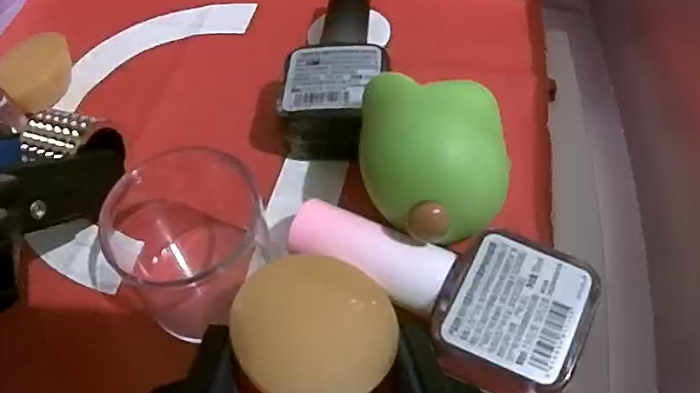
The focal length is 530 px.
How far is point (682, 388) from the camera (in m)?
0.102
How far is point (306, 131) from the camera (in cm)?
15.8
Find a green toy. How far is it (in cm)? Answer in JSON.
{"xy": [434, 161], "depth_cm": 12.0}
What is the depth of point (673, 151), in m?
0.127
